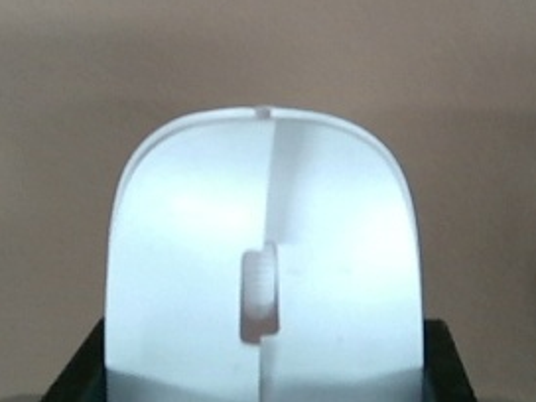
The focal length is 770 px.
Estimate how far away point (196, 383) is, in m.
0.130
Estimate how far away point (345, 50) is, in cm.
21.3
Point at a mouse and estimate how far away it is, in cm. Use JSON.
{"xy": [263, 302], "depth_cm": 13.0}
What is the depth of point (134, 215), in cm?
13.2
